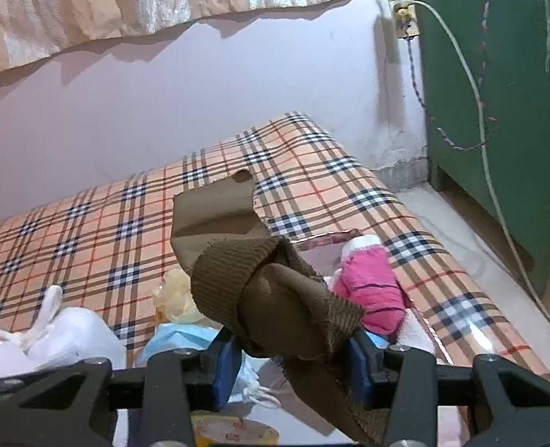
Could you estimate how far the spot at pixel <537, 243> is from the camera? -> 30 inches.
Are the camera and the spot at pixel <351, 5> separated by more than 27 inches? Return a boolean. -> True
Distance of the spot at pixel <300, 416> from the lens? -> 10 inches.
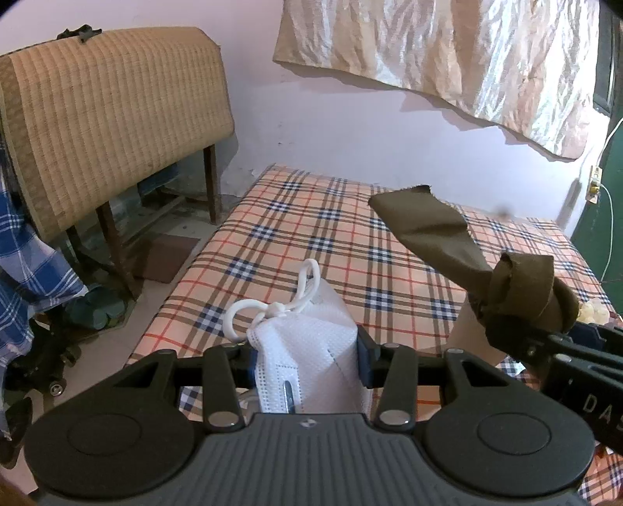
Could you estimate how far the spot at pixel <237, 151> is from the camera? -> 45 inches.
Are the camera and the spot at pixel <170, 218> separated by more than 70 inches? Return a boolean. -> False
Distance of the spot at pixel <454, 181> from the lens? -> 41 inches.
